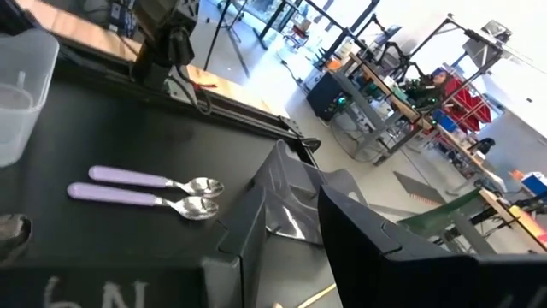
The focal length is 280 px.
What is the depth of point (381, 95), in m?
3.516
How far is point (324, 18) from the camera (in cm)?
449.8
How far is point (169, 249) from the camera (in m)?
0.305
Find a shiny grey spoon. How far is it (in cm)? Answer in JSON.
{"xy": [197, 208], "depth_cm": 35.6}
